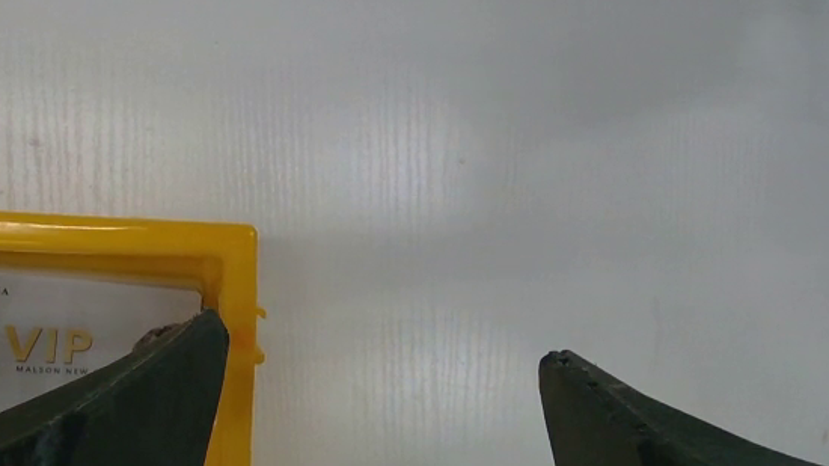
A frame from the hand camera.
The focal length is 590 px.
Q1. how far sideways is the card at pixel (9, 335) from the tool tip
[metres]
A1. 0.13m to the left

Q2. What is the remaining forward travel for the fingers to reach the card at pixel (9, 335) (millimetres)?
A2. Approximately 37mm

